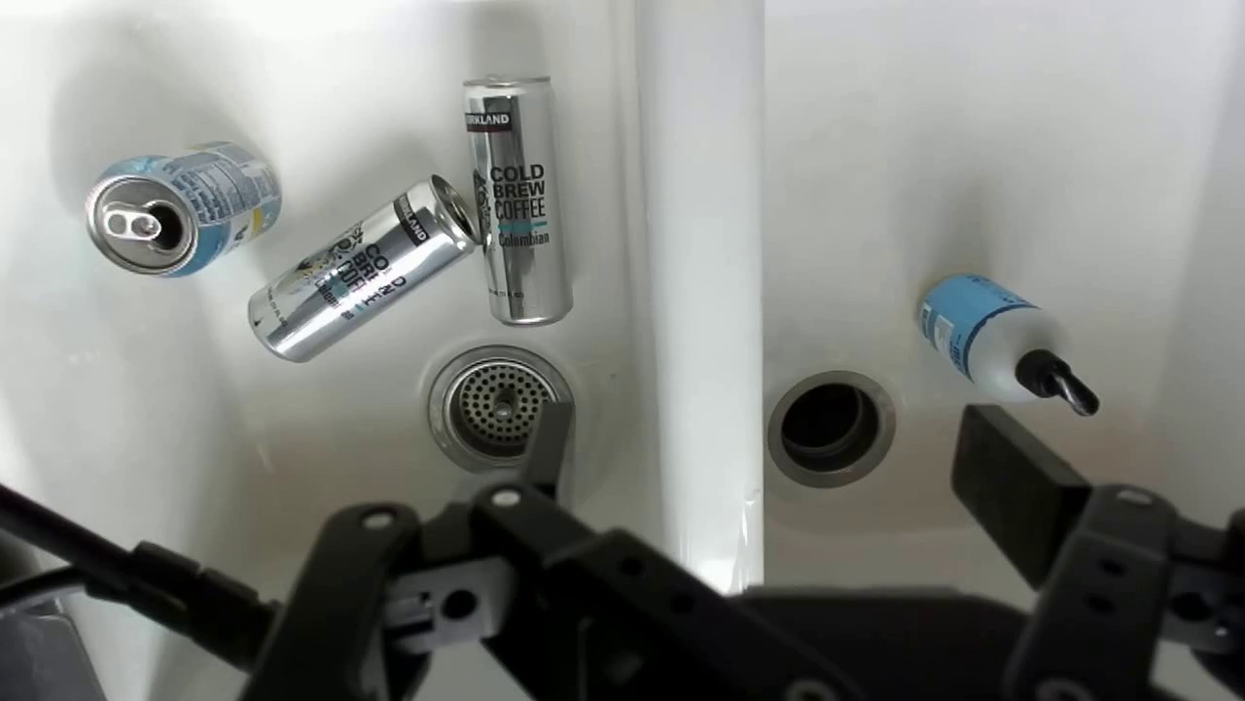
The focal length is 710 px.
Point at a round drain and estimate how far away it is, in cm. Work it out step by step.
Pixel: (494, 386)
Edge pixels: (447, 454), (533, 353)
Span in the image = sqrt((533 - 447)^2 + (454 - 353)^2) = 133 px
Physical span ≈ 10.9 cm
Distance = focal length * physical span / span in the image = 710 * 10.9 / 133 = 58.2 cm
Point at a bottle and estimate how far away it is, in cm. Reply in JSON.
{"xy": [987, 329], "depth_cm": 48.5}
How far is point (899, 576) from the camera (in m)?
0.654
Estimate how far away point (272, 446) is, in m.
0.586
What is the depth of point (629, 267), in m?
0.546
